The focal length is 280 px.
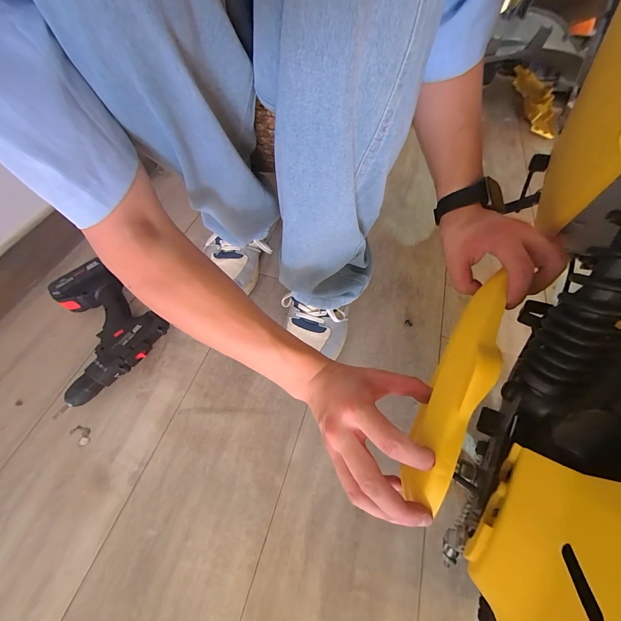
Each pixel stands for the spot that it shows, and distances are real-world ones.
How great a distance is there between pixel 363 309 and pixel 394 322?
0.065 m

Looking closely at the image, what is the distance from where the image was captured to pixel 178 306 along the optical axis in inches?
10.54

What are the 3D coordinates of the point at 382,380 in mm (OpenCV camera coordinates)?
(72, 71, 278)

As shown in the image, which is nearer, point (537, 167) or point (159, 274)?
point (159, 274)

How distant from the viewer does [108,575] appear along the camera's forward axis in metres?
0.340

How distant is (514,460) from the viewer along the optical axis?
0.216m

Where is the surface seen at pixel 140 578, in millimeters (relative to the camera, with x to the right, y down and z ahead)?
(-209, 330, 339)

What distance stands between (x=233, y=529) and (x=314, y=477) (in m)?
0.124

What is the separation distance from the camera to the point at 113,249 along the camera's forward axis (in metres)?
0.252

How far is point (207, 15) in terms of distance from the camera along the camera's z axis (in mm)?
193

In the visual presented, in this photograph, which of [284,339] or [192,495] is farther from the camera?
[192,495]

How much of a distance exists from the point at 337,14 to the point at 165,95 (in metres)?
0.133

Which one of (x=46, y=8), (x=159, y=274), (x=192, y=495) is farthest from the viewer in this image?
(x=192, y=495)

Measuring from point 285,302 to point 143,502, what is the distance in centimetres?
36.0

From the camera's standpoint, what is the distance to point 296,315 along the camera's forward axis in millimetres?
458

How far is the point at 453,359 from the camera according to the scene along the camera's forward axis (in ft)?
0.873

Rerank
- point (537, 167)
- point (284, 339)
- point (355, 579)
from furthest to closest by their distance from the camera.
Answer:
point (537, 167) > point (355, 579) > point (284, 339)

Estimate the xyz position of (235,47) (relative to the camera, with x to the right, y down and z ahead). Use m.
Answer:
(-0.061, -0.215, 0.225)

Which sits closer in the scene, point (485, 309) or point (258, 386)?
point (485, 309)

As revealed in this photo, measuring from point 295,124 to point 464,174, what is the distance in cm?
21.4

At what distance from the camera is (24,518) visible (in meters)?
0.369

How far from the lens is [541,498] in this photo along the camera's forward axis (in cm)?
18.3

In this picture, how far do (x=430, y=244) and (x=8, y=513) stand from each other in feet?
2.778
